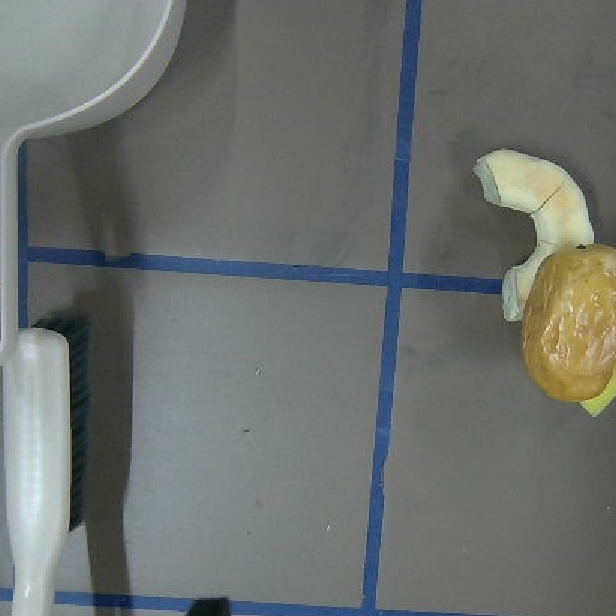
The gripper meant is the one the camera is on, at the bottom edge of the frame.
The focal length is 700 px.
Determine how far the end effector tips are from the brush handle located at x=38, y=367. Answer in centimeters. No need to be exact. About 33 cm from the brush handle located at x=38, y=367.
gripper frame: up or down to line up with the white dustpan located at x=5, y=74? In the tool frame, pointing straight at the white dustpan located at x=5, y=74 requires the gripper to move up.
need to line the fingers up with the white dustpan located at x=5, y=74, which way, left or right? Left, as far as I can tell.
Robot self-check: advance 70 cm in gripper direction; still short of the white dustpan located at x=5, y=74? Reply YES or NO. NO.
